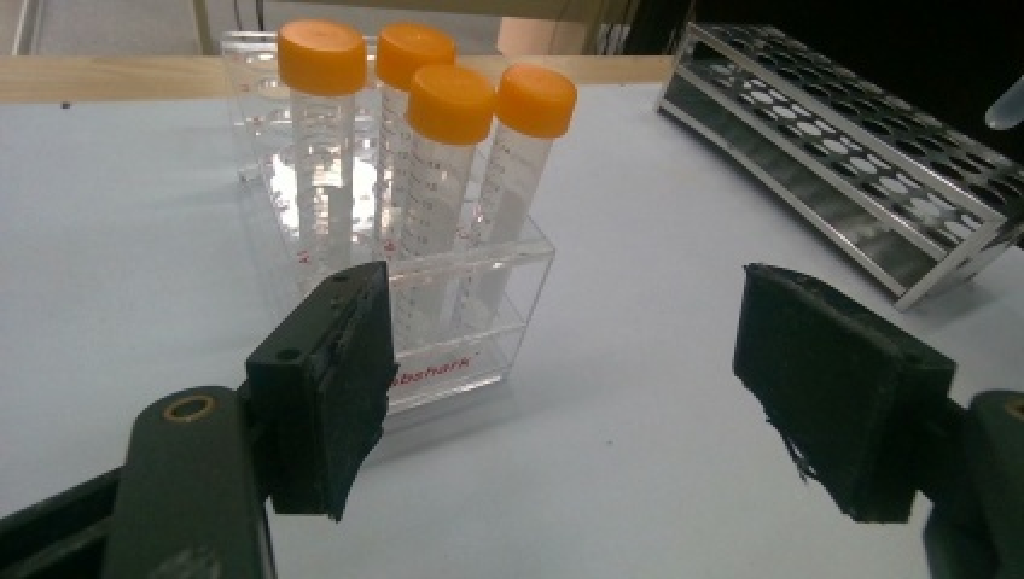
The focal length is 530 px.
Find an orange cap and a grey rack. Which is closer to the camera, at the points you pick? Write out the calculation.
Orange cap: at (322, 47), depth ≈ 12.3 cm
Grey rack: at (904, 189), depth ≈ 30.7 cm
Depths: 12.3 < 30.7
Answer: orange cap
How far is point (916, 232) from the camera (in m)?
0.30
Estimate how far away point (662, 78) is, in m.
0.55
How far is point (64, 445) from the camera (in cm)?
16.0
